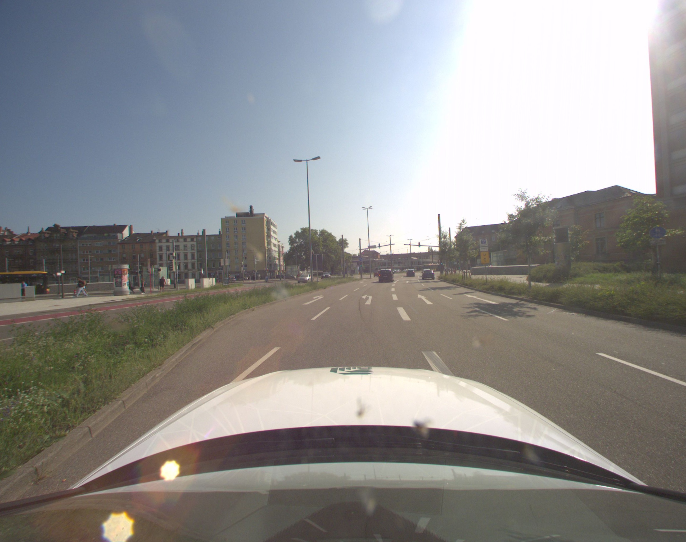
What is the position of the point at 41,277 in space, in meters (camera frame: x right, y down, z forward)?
(-36.28, 0.94, 30.42)

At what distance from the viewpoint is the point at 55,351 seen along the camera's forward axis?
431 cm

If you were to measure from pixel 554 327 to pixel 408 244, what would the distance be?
38.9 meters

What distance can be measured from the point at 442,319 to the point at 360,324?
2619 mm

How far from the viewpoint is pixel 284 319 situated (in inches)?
327

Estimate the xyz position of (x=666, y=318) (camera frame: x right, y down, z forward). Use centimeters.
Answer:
(793, 121, 639)

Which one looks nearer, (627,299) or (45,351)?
(45,351)

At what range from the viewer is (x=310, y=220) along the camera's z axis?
2424cm

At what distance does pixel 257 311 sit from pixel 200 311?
7.78 feet

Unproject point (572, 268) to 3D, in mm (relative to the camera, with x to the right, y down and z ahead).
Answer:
(17106, -83, 19540)

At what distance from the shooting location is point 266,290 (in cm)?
1383

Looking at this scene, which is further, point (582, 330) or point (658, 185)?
point (658, 185)

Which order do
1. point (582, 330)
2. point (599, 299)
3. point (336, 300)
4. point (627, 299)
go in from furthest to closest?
point (336, 300)
point (599, 299)
point (627, 299)
point (582, 330)

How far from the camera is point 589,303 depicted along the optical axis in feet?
28.0

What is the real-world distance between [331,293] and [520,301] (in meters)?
11.3

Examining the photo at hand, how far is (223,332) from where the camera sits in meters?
6.66

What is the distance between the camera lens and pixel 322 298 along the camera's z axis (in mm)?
15073

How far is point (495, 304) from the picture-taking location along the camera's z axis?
11097 mm

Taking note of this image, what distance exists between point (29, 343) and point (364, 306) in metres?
9.24

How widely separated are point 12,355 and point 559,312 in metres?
13.2

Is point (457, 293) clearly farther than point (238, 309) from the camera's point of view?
Yes

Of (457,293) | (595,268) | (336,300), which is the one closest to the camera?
(336,300)

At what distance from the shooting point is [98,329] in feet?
20.2
